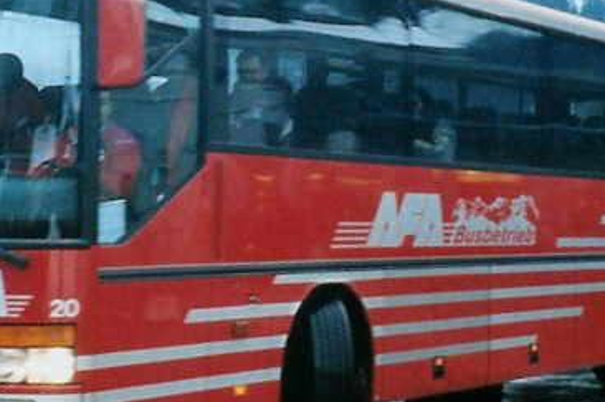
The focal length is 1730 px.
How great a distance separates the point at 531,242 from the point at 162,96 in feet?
16.1

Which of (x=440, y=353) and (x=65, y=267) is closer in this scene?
(x=65, y=267)

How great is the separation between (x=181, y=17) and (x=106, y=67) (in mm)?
1252

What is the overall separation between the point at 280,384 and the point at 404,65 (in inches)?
99.1

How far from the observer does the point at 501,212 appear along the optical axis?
1256 centimetres

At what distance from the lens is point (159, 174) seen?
8.80 m

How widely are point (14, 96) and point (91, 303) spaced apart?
3.43ft

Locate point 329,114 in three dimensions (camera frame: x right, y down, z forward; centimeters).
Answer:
(16, -52, 1042)

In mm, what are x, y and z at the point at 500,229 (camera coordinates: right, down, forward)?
(1421, 201, 12537)

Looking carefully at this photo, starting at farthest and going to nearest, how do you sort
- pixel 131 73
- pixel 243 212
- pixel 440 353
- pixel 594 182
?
pixel 594 182 > pixel 440 353 > pixel 243 212 > pixel 131 73

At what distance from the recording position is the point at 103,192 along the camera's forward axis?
8.30 meters

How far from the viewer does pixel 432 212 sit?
38.0 feet

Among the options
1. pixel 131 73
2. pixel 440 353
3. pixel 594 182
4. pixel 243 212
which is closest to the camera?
pixel 131 73

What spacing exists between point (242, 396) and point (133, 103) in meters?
1.84

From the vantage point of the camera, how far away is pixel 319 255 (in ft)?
33.6

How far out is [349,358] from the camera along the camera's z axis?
1042 cm

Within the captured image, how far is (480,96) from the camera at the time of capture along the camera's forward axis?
1231 centimetres

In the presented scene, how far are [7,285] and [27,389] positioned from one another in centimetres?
49

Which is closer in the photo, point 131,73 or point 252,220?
point 131,73

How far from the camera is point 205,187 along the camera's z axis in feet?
30.1

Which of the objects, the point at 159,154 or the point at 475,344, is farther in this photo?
the point at 475,344

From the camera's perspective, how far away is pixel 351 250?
1056 centimetres

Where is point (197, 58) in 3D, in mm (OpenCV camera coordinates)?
(-560, -758, 9205)
